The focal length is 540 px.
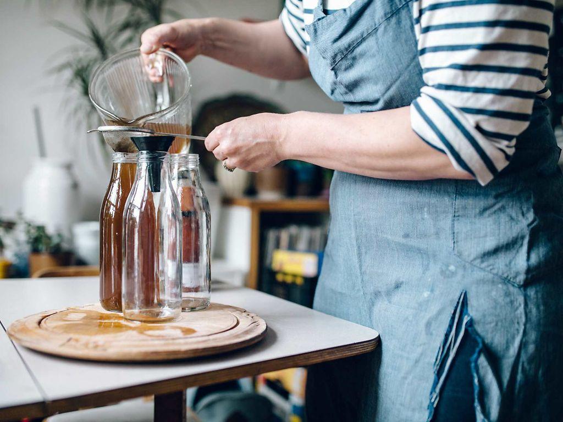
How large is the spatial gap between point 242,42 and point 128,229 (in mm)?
590

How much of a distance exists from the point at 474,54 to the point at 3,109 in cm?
213

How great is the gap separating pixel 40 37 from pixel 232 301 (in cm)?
186

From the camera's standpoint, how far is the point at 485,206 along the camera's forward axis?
2.47ft

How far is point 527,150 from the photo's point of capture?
0.76 m

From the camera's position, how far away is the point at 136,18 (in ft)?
8.13

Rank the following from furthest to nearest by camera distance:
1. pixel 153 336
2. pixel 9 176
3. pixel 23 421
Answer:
pixel 9 176 → pixel 23 421 → pixel 153 336

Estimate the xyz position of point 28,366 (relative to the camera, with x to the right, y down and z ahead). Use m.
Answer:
(-0.28, 0.17, 0.61)

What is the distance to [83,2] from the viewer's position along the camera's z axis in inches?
92.8

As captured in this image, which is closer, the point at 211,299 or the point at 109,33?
the point at 211,299

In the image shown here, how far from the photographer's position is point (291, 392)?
2.03 metres

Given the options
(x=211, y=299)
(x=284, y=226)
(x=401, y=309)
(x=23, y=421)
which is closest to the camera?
(x=401, y=309)

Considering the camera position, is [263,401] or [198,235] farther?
[263,401]

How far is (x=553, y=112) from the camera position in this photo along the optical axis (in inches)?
89.5

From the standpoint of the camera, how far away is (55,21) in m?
2.32

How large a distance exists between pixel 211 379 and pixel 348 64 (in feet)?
1.66

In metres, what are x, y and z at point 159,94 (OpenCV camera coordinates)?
(-0.25, -0.24, 1.09)

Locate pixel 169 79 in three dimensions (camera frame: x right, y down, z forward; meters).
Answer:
(-0.22, -0.26, 1.07)

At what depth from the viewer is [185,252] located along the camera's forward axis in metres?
0.88

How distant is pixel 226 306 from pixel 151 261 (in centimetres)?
17

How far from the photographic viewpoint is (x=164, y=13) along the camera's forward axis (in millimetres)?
2559

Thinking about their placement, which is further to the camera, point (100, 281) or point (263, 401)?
point (263, 401)

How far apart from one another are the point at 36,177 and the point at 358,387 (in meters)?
1.68
